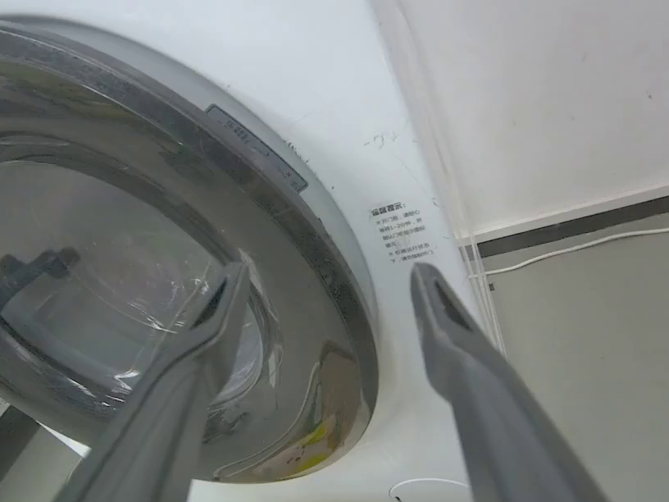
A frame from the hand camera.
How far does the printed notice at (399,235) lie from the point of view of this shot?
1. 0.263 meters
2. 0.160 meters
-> 1.
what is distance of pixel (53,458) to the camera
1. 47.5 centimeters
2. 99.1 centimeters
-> 2.
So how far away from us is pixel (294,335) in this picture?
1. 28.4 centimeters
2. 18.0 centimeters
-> 1.
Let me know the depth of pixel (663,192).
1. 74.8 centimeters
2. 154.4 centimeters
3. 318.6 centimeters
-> 1.
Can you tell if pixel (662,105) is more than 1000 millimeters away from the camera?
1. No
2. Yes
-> 1.
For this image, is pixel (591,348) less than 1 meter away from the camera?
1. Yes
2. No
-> 1.
